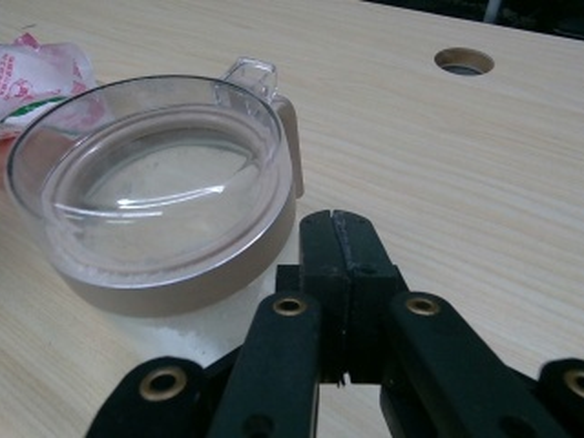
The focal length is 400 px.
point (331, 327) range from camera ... 7.6 centimetres
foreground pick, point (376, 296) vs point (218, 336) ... point (376, 296)
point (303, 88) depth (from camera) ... 32.5 centimetres
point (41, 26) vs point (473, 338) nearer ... point (473, 338)
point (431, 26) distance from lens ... 39.0 centimetres
